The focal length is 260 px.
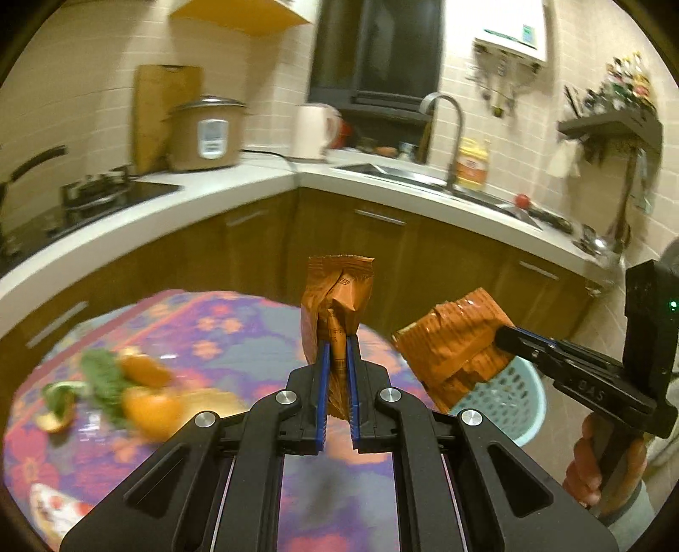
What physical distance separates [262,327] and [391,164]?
1091mm

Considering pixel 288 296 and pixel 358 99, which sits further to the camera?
pixel 358 99

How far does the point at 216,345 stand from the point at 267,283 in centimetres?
52.9

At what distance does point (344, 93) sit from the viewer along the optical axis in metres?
1.13

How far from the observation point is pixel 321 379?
9.0 cm

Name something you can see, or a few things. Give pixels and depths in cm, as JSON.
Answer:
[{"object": "orange snack wrapper", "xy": [337, 297], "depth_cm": 12.3}, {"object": "flowered table", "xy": [238, 327], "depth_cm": 31.2}, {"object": "curved counter", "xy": [254, 178], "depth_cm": 59.7}]

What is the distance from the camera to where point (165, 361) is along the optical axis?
0.25 metres

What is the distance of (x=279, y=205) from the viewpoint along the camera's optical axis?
0.72m

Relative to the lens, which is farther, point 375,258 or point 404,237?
point 375,258

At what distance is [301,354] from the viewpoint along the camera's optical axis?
0.29 metres

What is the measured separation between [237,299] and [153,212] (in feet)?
0.74

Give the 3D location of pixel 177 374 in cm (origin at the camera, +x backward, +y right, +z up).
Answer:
(-23.6, -18.0, -10.4)

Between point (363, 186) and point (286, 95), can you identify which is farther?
point (286, 95)

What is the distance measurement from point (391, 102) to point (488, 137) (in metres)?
0.50

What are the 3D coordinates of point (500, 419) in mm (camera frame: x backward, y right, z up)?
(-388, 319, -272)

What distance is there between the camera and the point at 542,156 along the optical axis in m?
0.83

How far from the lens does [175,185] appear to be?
18.86 inches

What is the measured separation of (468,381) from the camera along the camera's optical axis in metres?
0.18
